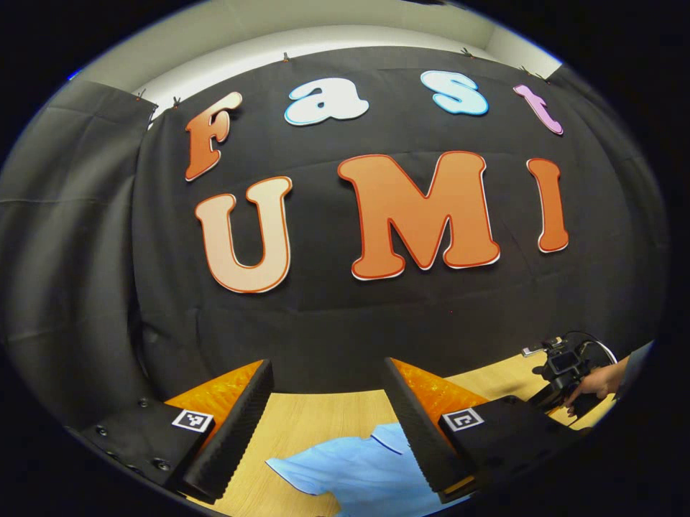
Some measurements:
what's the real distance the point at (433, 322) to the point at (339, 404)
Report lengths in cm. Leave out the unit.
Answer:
36.6
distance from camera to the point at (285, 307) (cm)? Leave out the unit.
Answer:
56.7
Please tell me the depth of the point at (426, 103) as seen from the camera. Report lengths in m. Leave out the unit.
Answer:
0.484
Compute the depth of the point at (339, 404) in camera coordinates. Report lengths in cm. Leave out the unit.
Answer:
52.5
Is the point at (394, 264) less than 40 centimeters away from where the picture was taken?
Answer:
No.
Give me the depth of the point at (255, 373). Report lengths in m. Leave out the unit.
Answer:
0.118
